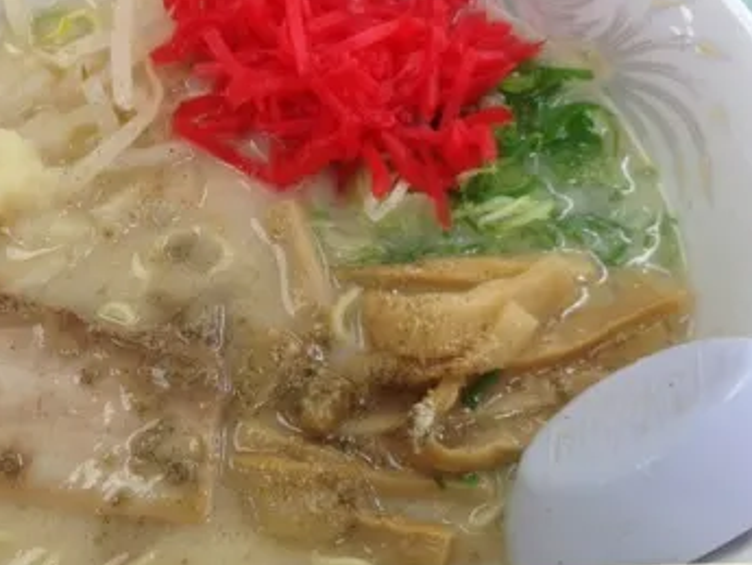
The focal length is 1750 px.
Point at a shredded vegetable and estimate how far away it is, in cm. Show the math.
Pixel: (336, 66)
Edge pixels: (175, 27), (506, 110)
Apparent size = sqrt((506 - 175)**2 + (110 - 27)**2) = 341 px
Real size ~ 6.4 cm
Distance from the camera = focal length * real size / apparent size = 1750 * 6.4 / 341 = 32.8 cm
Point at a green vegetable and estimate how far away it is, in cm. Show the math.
Pixel: (539, 186)
Edge pixels: (338, 251), (639, 160)
Apparent size = sqrt((639 - 338)**2 + (251 - 160)**2) = 314 px
Real size ~ 6.0 cm
Distance from the camera = focal length * real size / apparent size = 1750 * 6.0 / 314 = 33.4 cm
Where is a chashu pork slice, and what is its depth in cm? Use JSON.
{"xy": [40, 404], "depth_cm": 30.9}
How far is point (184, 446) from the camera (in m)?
0.304
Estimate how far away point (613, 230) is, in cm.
33.1
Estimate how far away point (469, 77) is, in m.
0.330
